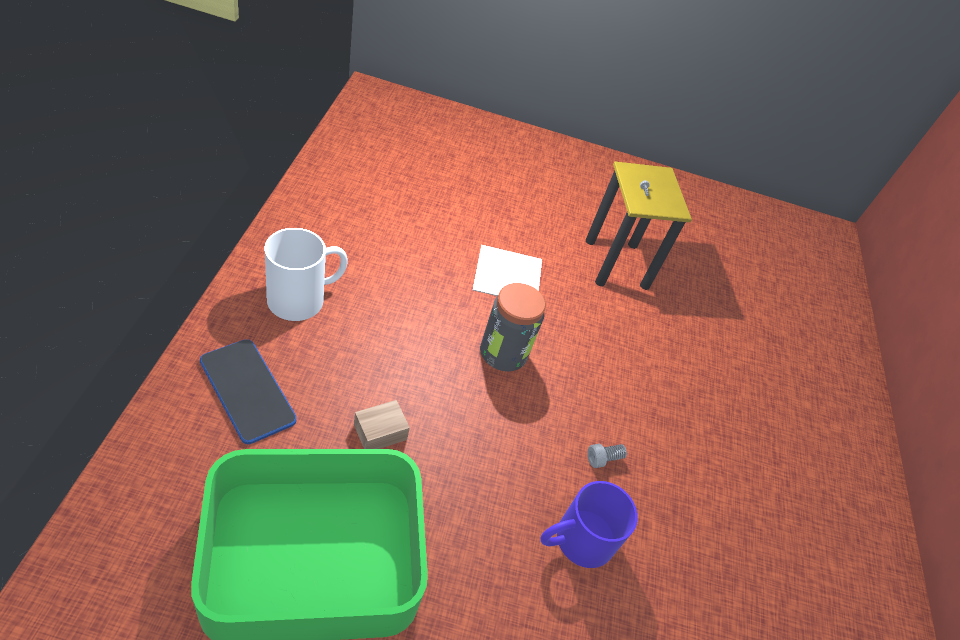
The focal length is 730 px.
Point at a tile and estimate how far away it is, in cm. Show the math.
Pixel: (505, 270)
Edges: (477, 268), (539, 280)
Size in pixels = sqrt((539 - 477)^2 + (280 - 268)^2) = 63 px
Actual size: about 10.3 cm
Distance = focal length * actual size / size in pixels = 730 * 10.3 / 63 = 119.3 cm
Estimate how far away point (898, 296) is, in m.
1.240
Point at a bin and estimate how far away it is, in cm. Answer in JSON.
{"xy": [310, 545], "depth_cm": 84.1}
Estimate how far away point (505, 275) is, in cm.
118.4
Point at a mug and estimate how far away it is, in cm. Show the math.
Pixel: (298, 284)
Edges: (306, 230), (306, 318)
Size in pixels = 318 - 230 = 88 px
Actual size: about 12.5 cm
Distance = focal length * actual size / size in pixels = 730 * 12.5 / 88 = 103.7 cm
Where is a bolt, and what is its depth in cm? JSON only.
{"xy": [605, 454], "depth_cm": 96.7}
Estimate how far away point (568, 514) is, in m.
0.875
